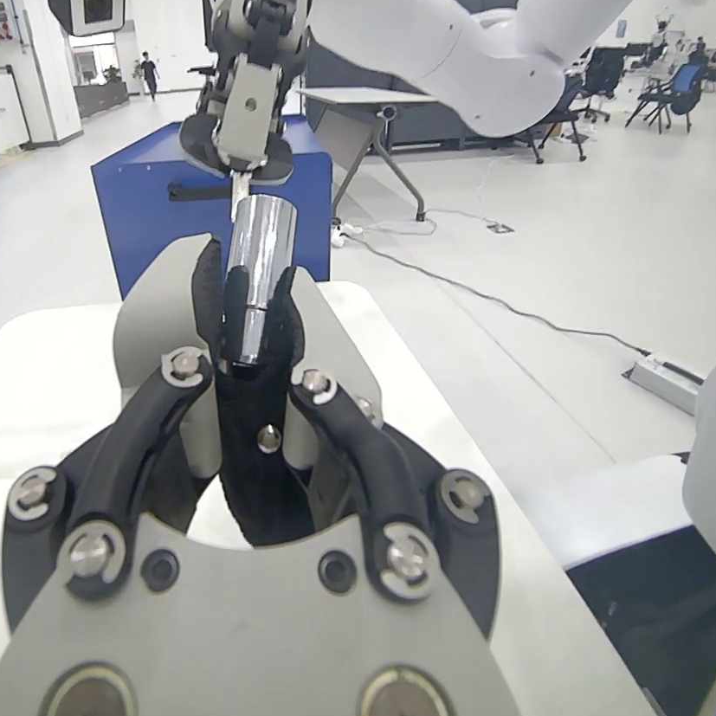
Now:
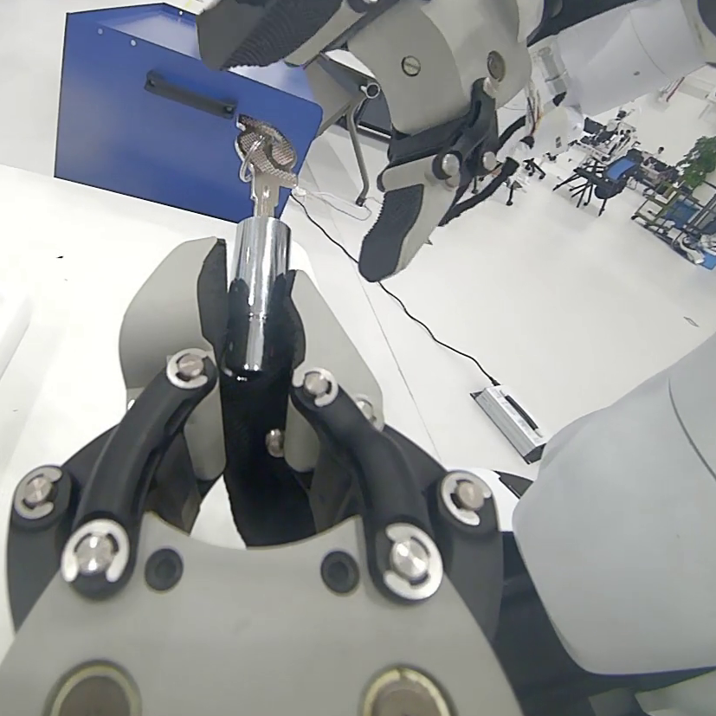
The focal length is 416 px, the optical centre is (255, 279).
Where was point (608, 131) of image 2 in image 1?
[656, 46]
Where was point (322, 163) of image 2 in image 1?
[369, 195]
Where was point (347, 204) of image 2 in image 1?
[408, 224]
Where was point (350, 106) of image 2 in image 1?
[373, 135]
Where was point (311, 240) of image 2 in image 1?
[381, 272]
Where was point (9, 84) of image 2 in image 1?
[77, 234]
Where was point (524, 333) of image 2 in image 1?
[657, 287]
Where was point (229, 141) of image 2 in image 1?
hidden
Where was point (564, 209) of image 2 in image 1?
[647, 141]
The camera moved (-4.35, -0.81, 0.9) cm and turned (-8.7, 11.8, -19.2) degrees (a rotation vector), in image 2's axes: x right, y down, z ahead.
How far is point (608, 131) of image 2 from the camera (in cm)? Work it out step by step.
Match in image 1: (656, 46)
Lens distortion: too large to triangulate
Depth ≈ 545.8 cm
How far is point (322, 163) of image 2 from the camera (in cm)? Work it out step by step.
Match in image 1: (369, 195)
Lens distortion: small
Without the rotation = (369, 195) rotated by (8.7, -11.8, 19.2) degrees = (316, 161)
Parallax in x = 316 − 322 = -6 px, too small to triangulate
Depth ≈ 313.9 cm
